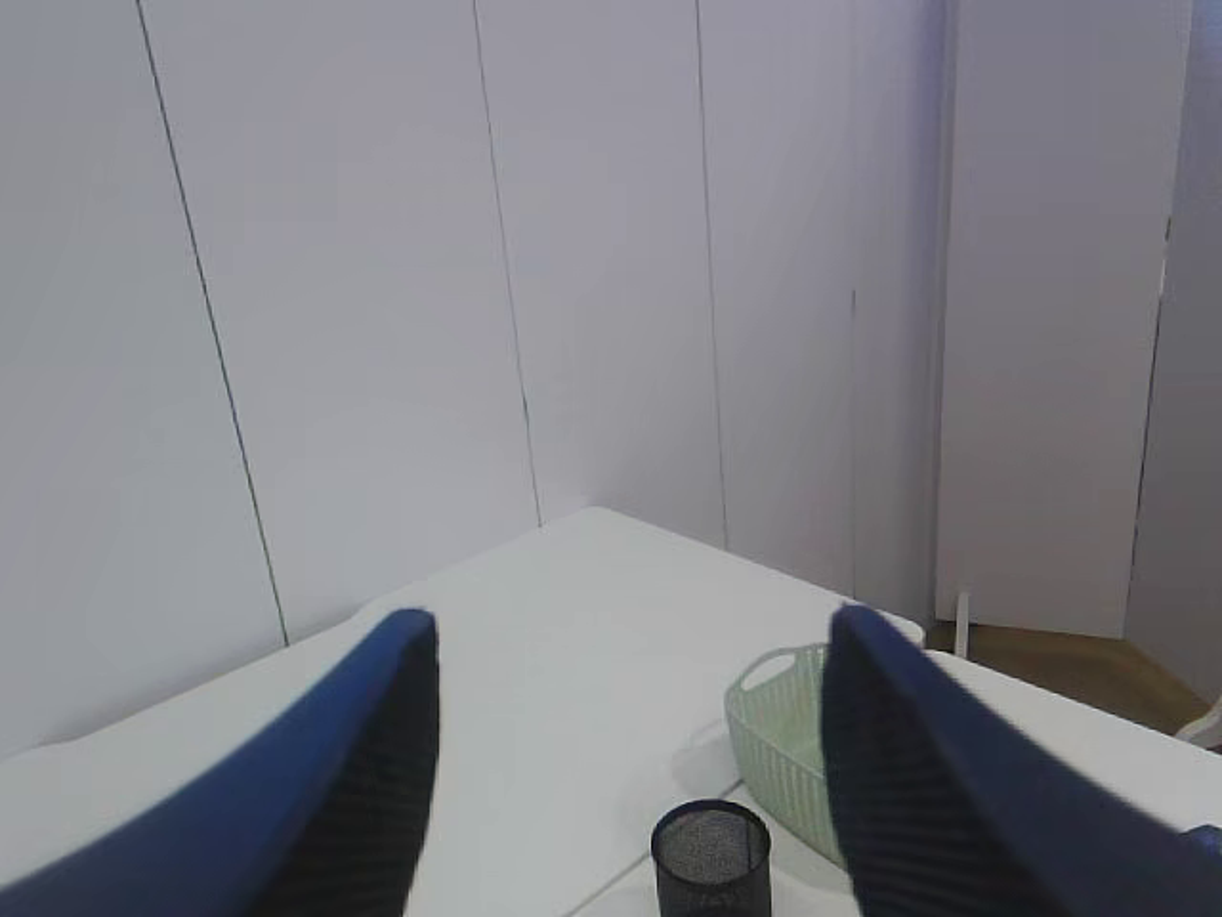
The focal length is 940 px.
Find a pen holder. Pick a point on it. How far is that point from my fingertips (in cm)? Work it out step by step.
Where the fingertips would meet: pixel (630, 674), depth ≈ 12.0 cm
Pen holder: pixel (711, 862), depth ≈ 68.1 cm
Forward = object depth − fingertip depth = 68.1 − 12.0 = 56.1 cm
Right of the fingertips ≈ 6.9 cm
Down from the fingertips ≈ 28.2 cm
Straight-line distance = √(forward² + right² + down²) = √(56.1² + 6.9² + 28.2²) = 63.2 cm
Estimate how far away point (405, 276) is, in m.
1.194
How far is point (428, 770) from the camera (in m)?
0.116
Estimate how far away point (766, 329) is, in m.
1.672
